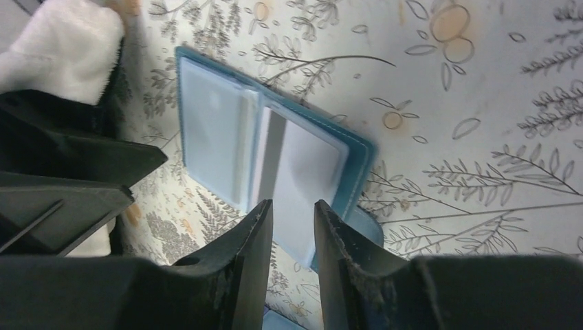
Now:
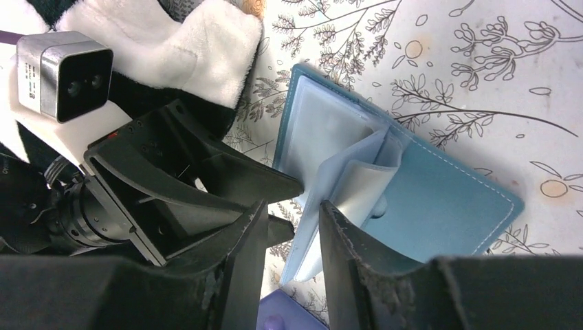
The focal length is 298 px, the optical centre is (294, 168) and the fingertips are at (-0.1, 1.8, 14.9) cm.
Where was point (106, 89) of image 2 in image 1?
out of view
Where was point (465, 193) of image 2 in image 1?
[331, 143]
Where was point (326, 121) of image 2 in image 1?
[210, 99]
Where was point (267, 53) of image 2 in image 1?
[152, 43]
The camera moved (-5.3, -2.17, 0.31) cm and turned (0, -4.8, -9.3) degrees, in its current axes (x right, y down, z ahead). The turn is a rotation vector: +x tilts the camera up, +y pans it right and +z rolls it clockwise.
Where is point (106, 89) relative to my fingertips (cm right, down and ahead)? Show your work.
In image 1: out of view, so can't triangulate
Depth by eye ≈ 19.3 cm
Right of the camera = (x − centre x) × depth / focal length = (106 − 294) × 19.3 / 298 = -12.2 cm
Down from the camera = (y − centre y) × depth / focal length = (89 − 168) × 19.3 / 298 = -5.1 cm
Offset = (right, down, depth) − fingertips = (-12.2, -5.1, 19.3) − (-0.1, 1.8, 14.9) = (-12.1, -6.9, 4.4) cm
Between the fingers? no
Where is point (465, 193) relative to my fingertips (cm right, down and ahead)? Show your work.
In image 1: (331, 143)
Lens distortion: small
With the camera's turn undone = (331, 143) rotated by (0, 4.8, 9.3) degrees = (360, 151)
Shift in x = 360 − 465 = -105 px
Pixels from centre = 360 − 294 = 66 px
Depth = (focal length × move right − pixels from centre × move ahead) / shift = (298 × (-5.3) − 66 × 0.31) / (-105) = (-1579.4 − 20.46) / (-105) = -1599.86 / (-105) = 15.2 cm
Right of the camera = (x − centre x) × depth / focal length = (465 − 294) × 15.2 / 298 = 8.7 cm
Down from the camera = (y − centre y) × depth / focal length = (193 − 168) × 15.2 / 298 = 1.3 cm
Offset = (right, down, depth) − fingertips = (8.7, 1.3, 15.2) − (-0.1, 1.8, 14.9) = (8.8, -0.5, 0.3) cm
Between the fingers? no
